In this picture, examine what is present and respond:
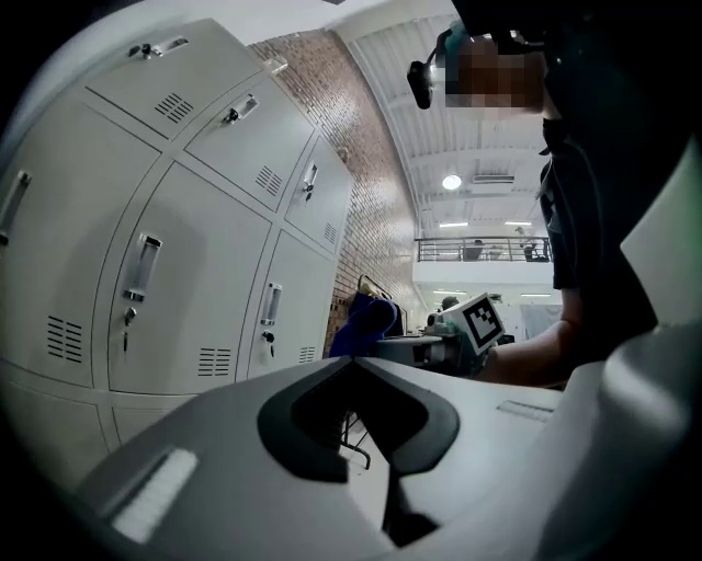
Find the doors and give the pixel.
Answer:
(187, 274)

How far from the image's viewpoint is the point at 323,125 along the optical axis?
1.165 metres

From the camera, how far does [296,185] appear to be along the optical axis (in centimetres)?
45.7

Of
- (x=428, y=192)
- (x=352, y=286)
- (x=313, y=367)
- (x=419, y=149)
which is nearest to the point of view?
(x=313, y=367)

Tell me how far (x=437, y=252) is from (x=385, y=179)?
3.216 m

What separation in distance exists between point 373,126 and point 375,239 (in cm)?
212.8

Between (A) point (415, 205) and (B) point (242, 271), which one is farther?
(A) point (415, 205)

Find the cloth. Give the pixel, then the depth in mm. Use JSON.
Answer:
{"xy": [362, 324], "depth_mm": 183}

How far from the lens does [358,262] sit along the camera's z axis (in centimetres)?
177.6

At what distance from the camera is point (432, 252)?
4959mm

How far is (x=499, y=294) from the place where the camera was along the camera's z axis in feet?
12.686

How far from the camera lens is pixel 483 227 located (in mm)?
4723

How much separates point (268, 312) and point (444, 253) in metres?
5.420

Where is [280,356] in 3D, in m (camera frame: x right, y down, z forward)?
(-0.197, 0.219, 0.415)

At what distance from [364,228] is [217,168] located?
1758 millimetres

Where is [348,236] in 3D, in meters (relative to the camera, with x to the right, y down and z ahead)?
(-0.026, -0.413, 1.582)

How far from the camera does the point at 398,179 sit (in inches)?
141.62

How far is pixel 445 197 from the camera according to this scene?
4.745 m

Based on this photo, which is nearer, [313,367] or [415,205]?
[313,367]
